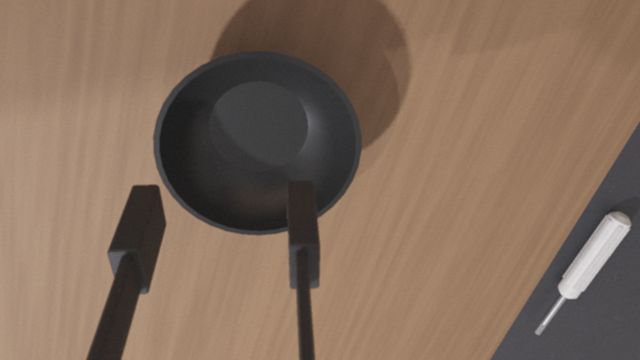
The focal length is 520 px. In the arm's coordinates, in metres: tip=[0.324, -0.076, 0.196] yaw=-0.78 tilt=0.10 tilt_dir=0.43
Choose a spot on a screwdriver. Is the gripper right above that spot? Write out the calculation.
Screwdriver: at (589, 260)
Going straight down, the gripper lands at: (235, 94)
Offset right in the picture ≈ 0.225 m
Offset up in the picture ≈ -0.122 m
Picture right, in the arm's axes = (cos(yaw), sin(yaw)) = (cos(-0.78), sin(-0.78)) = (0.711, -0.703)
Picture up, in the arm's axes = (-sin(yaw), cos(yaw)) = (0.703, 0.711)
Move = offset right · picture right + offset up · picture up = 0.225 · (0.711, -0.703) + (-0.122) · (0.703, 0.711) = (0.074, -0.245) m
Target = tip + move = (0.324, -0.076) + (0.074, -0.245) = (0.398, -0.321) m
Distance to move = √(0.074² + (-0.245)²) = 0.256 m
Lined up (within 0.02 m)? 0.256 ≥ 0.02, so no
